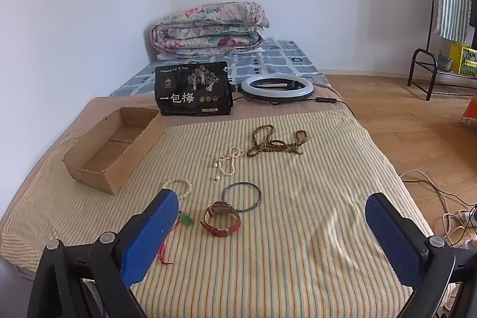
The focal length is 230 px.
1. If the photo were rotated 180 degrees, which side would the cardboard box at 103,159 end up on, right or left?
right
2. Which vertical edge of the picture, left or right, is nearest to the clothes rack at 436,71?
right
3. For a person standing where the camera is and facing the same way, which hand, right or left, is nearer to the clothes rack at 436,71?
right
